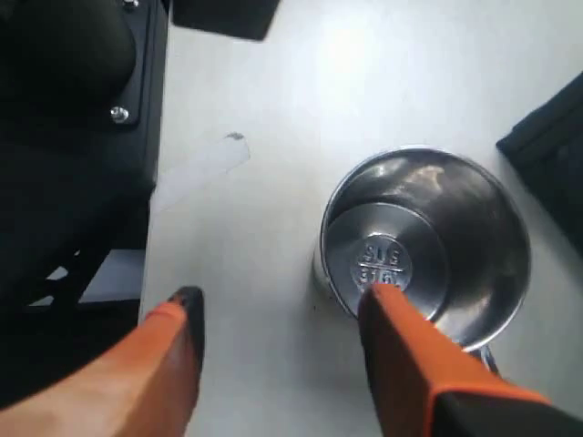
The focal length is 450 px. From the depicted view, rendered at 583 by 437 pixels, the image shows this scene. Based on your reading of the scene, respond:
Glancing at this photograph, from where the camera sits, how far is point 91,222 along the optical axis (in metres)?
0.251

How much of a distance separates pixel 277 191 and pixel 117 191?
8.9 cm

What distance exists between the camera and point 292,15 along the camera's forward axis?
29.9 centimetres

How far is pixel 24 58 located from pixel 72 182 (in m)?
0.068

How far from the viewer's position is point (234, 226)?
25.9cm

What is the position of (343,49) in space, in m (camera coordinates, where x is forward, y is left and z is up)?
(0.293, -0.035, 0.098)

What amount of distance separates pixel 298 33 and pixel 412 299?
0.182 m

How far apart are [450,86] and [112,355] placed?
0.264 meters

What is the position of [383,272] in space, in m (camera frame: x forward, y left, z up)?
(0.253, -0.053, -0.041)

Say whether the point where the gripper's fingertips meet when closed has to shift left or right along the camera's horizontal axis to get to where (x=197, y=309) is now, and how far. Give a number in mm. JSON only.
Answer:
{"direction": "left", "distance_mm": 21}

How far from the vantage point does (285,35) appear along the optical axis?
295 mm

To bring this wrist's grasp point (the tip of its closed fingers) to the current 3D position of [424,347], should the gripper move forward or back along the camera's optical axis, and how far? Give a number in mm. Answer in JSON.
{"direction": "back", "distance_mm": 35}

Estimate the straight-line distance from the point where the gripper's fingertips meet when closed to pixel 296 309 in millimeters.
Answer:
129

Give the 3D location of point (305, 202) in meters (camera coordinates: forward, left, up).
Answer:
(0.264, -0.009, -0.001)

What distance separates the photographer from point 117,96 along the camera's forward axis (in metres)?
0.253

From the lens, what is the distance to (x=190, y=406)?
0.104 metres

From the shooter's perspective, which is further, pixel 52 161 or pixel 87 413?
pixel 52 161

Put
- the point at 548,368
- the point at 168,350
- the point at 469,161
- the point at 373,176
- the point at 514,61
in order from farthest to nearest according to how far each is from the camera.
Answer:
the point at 514,61
the point at 548,368
the point at 373,176
the point at 469,161
the point at 168,350

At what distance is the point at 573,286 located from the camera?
0.826 ft

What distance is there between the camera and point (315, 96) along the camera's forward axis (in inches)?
11.16

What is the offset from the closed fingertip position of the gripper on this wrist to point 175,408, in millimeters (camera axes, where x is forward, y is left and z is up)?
(-29, 23, -10)

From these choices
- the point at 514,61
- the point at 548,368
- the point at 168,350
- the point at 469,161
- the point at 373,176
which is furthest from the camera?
the point at 514,61

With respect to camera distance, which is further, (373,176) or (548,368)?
(548,368)

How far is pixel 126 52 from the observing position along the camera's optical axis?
0.806ft

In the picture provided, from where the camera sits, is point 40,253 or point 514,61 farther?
point 514,61

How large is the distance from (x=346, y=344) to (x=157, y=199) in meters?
0.135

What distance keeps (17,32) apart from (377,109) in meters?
0.192
